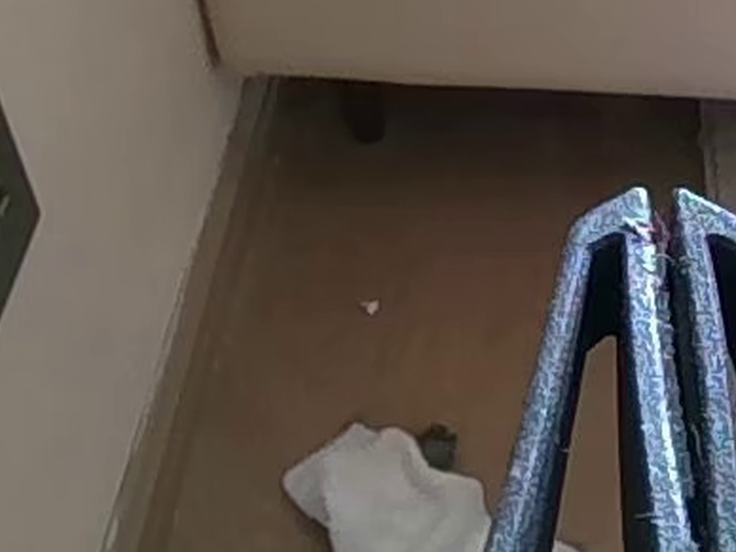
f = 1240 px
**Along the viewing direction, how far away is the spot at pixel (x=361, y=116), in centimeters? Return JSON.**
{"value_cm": 114.3}

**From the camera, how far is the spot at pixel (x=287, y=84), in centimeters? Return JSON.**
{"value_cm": 119.6}

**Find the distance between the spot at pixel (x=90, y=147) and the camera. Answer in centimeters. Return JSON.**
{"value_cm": 73.8}

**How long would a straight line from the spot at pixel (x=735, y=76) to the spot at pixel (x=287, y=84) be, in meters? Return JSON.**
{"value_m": 0.443}

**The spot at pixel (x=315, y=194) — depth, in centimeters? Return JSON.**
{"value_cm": 111.0}

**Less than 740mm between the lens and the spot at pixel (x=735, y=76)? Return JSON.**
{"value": false}

